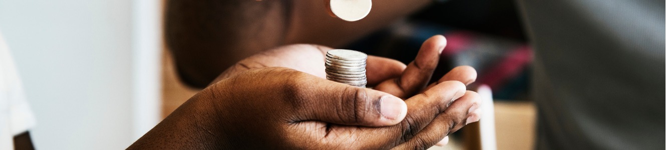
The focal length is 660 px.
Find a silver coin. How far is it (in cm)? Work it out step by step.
Location: (347, 54)
Edges: (326, 52), (367, 56)
Apparent span = √((367 - 326)² + (56 - 52)²) = 41 px
Physical span ≈ 2.4 cm
Depth = focal length × physical span / apparent span = 660 × 2.4 / 41 = 38.6 cm
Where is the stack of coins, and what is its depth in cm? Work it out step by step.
Location: (346, 67)
Edges: (326, 57), (367, 80)
Apparent span = √((367 - 326)² + (80 - 57)²) = 47 px
Physical span ≈ 2.7 cm
Depth = focal length × physical span / apparent span = 660 × 2.7 / 47 = 37.9 cm
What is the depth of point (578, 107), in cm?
54.9
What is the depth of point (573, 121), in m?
0.554
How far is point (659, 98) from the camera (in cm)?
48.6
